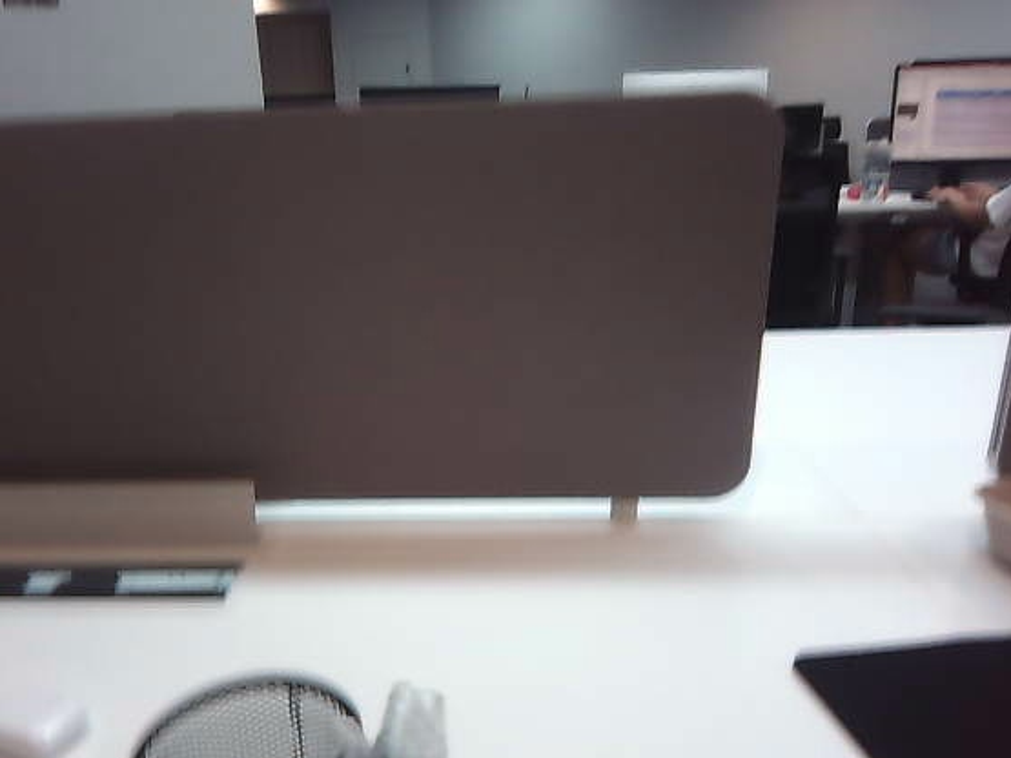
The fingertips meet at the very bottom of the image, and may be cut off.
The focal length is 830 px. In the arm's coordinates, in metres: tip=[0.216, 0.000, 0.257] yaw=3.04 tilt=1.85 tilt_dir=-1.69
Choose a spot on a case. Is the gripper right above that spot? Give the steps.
Case: pixel (31, 729)
Where the gripper would land: below the picture
Gap right in the picture ≈ -0.238 m
Gap up in the picture ≈ 0.316 m
Picture right, in the arm's axes = (cos(yaw), sin(yaw)) = (cos(3.04), sin(3.04)) = (-0.995, 0.101)
Picture up, in the arm's axes = (-sin(yaw), cos(yaw)) = (-0.101, -0.995)
Move = gap right × picture right + gap up × picture up = -0.238 × (-0.995, 0.101) + 0.316 × (-0.101, -0.995) = (0.205, -0.338) m
Target = tip + move = (0.216, 0.000) + (0.205, -0.338) = (0.421, -0.338) m
Length of the move = √(0.205² + (-0.338)²) = 0.395 m
Lined up (within 0.02 m)? 0.395 ≥ 0.02, so no
